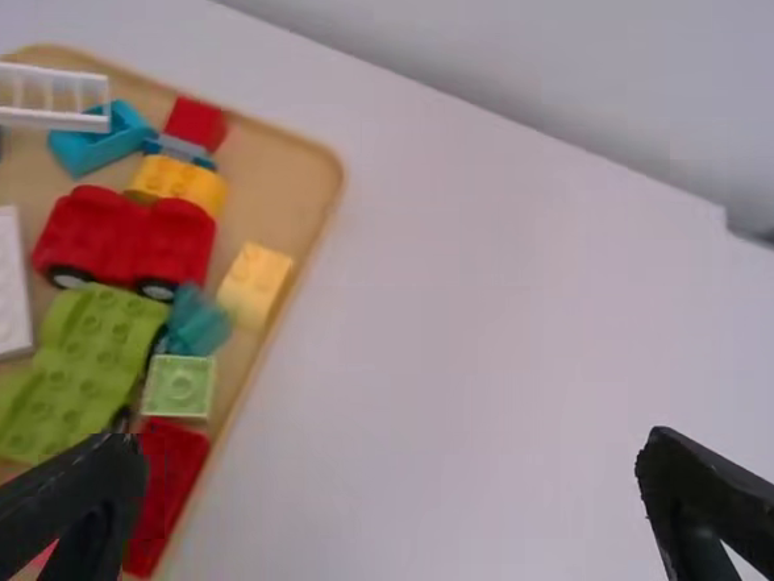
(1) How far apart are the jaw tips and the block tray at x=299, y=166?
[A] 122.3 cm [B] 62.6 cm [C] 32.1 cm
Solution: [C]
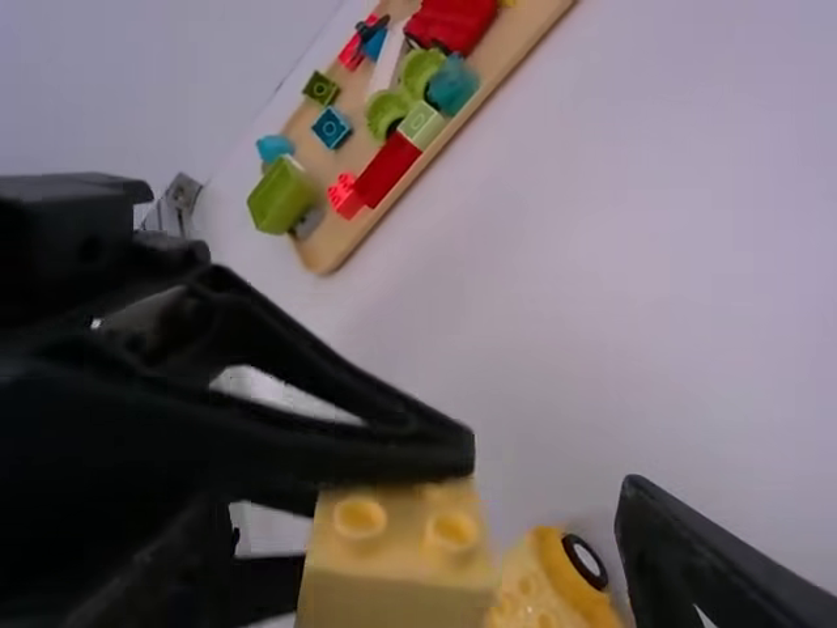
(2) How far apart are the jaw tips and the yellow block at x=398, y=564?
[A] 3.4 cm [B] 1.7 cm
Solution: [B]
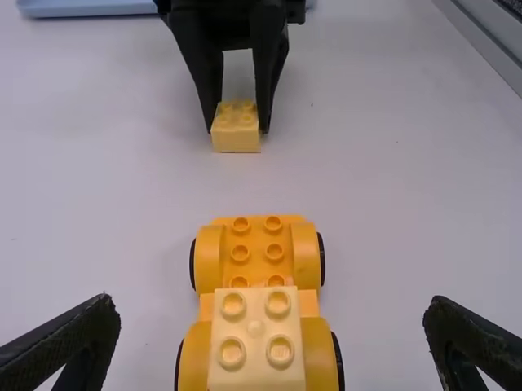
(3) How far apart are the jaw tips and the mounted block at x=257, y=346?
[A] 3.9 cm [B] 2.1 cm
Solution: [B]
